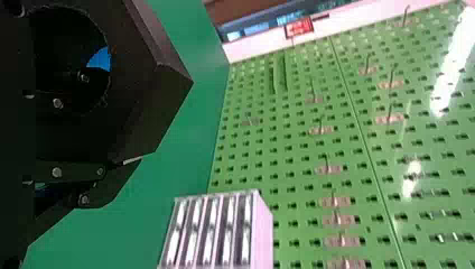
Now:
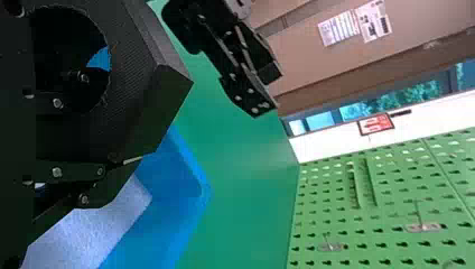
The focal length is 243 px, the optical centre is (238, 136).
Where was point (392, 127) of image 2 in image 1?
[312, 29]
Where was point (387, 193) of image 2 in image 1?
[295, 79]
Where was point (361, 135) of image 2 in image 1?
[286, 37]
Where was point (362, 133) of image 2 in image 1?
[287, 36]
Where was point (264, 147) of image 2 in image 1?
[193, 40]
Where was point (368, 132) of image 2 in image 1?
[292, 35]
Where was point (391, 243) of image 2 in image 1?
[293, 113]
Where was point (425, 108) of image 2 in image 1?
[339, 12]
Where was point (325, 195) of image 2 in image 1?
[249, 86]
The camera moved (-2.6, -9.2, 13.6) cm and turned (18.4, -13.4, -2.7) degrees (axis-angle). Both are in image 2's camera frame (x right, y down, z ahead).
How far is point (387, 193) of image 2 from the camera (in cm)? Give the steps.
In image 1: (295, 79)
Lens distortion: small
With the camera's turn undone = (295, 79) rotated by (-18.4, 13.4, 2.7) degrees = (359, 161)
Parallax in y = 161 - 193 = -32 px
Pixels from centre = 161 - 136 = 25 px
Depth = (focal length × move down - pixels from centre × move ahead) / parallax = (243 × (-9.2) - 25 × 13.6) / (-32) = (-2235.6 - 340) / (-32) = -2575.6 / (-32) = 80.5 cm
